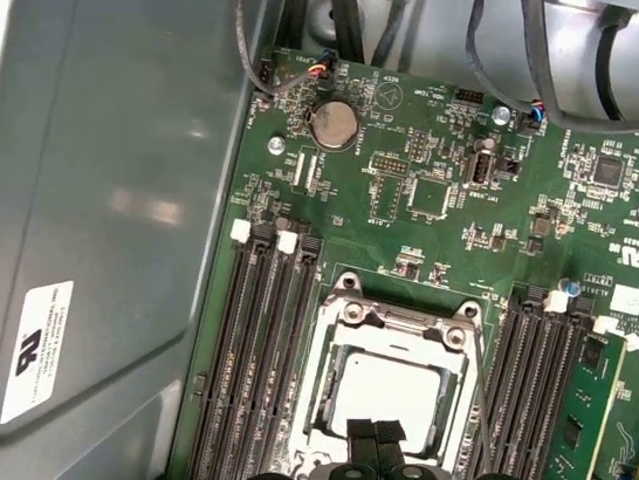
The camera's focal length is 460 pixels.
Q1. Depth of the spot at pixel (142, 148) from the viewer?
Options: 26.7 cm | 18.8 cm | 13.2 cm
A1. 13.2 cm

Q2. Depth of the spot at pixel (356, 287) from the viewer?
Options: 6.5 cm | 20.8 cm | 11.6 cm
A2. 20.8 cm

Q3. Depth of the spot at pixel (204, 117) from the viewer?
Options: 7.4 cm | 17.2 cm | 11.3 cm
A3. 17.2 cm

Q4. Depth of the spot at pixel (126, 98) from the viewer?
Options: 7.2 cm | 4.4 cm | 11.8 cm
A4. 11.8 cm

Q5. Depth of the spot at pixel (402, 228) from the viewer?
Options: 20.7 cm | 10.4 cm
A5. 20.7 cm

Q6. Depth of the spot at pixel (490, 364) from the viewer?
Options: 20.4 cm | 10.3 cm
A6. 20.4 cm

